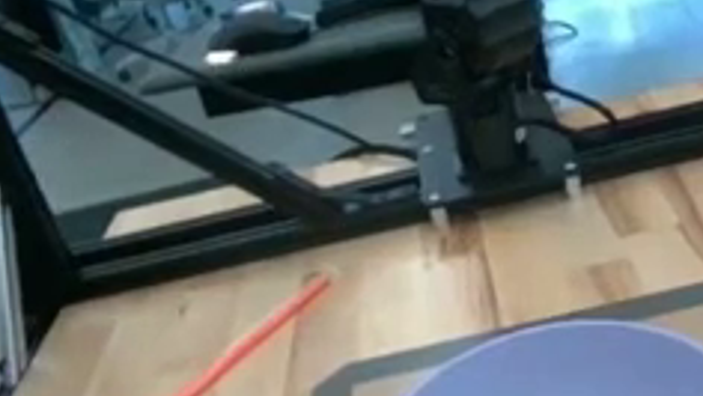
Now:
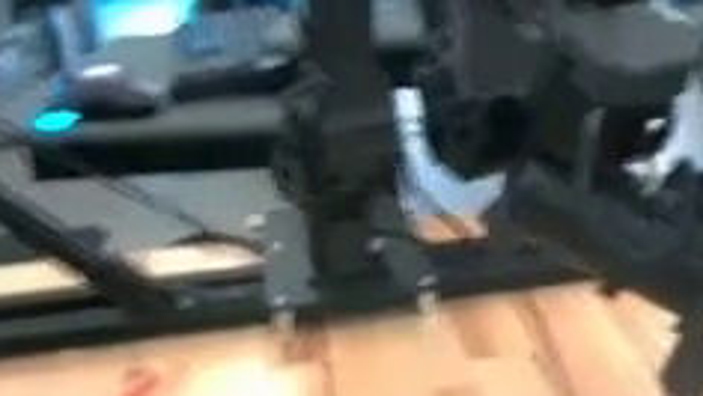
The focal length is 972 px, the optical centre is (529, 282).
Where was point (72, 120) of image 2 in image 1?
[232, 57]
